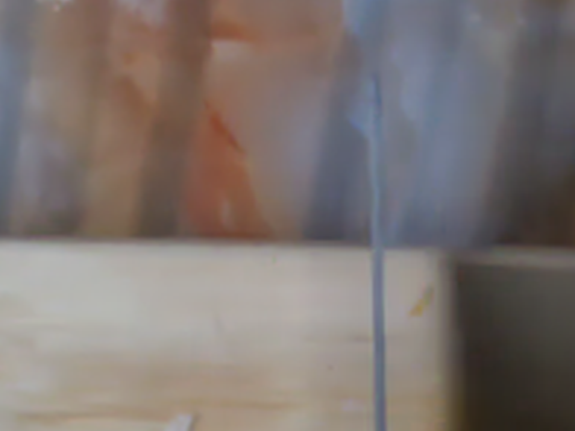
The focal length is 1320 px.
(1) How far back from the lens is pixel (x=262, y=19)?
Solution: Maybe 30.8 cm.
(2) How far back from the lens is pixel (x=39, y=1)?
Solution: Maybe 31.5 cm.
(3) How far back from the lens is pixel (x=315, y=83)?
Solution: Maybe 30.7 cm.
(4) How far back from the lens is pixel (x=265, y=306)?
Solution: Maybe 29.5 cm.
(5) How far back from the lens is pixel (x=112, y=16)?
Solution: Maybe 31.2 cm.
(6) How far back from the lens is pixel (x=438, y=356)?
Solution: Maybe 29.1 cm.
